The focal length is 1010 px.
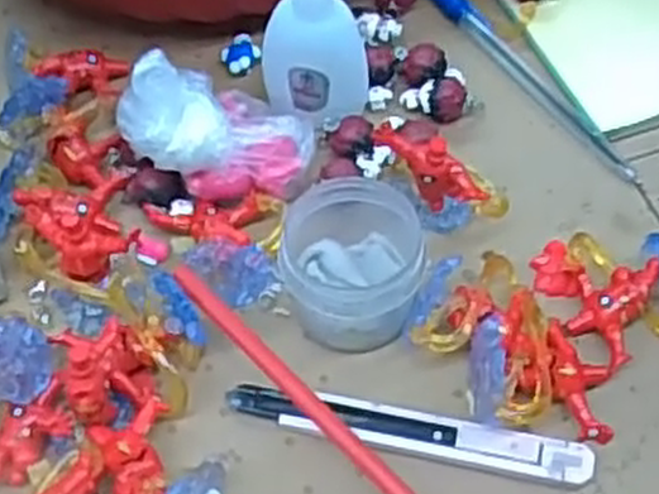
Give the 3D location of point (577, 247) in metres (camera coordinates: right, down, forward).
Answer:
(0.099, 0.000, 0.402)

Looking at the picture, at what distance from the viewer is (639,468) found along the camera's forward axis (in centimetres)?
36.4

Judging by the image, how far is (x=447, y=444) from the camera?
1.185 ft

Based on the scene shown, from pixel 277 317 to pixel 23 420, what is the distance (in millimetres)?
103

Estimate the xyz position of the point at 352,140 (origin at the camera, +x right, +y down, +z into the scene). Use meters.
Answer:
(0.010, -0.046, 0.437)

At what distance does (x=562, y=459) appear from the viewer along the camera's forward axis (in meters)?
0.354

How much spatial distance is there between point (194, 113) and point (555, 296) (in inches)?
6.43

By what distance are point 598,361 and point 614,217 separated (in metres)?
0.073

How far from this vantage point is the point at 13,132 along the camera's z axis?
17.25 inches

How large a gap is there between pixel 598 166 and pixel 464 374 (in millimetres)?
123

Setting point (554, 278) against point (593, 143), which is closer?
point (554, 278)

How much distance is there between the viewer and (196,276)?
0.383 meters

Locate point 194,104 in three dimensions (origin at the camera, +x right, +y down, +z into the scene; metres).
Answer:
(-0.055, -0.058, 0.410)

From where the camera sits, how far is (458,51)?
479 mm

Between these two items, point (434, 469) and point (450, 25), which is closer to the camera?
point (434, 469)

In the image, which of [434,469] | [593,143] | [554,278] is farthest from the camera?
[593,143]

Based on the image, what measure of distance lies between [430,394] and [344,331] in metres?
0.041

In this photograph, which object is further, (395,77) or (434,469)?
(395,77)

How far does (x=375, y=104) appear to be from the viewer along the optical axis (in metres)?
0.462

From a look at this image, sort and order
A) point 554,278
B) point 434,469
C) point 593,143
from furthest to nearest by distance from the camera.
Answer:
point 593,143
point 554,278
point 434,469

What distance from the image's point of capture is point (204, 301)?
376 mm

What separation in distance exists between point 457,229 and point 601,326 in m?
0.074

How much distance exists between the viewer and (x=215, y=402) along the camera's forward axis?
383 mm
